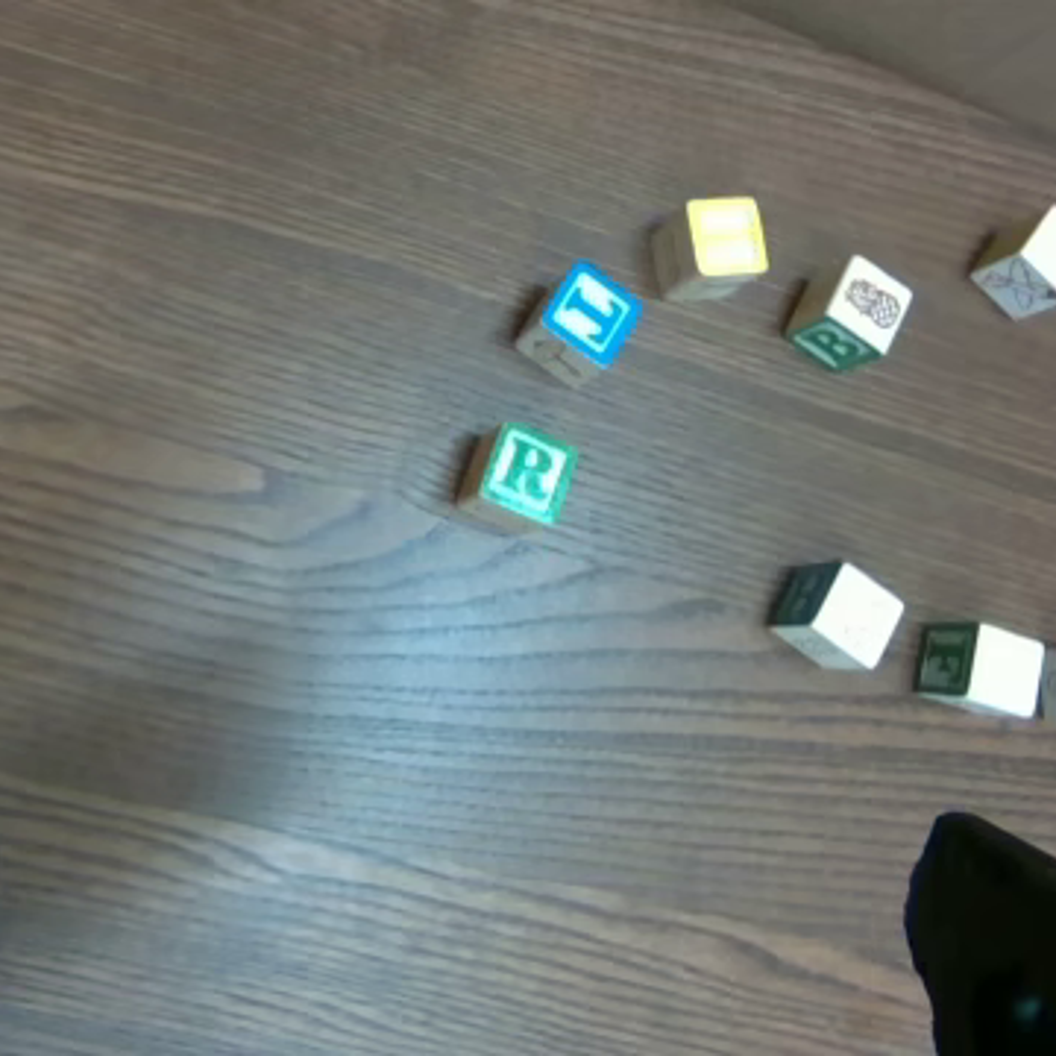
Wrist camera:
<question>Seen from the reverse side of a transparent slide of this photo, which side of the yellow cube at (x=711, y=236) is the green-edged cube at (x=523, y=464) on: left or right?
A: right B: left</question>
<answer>A</answer>
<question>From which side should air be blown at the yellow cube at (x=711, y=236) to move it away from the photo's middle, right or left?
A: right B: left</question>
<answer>B</answer>
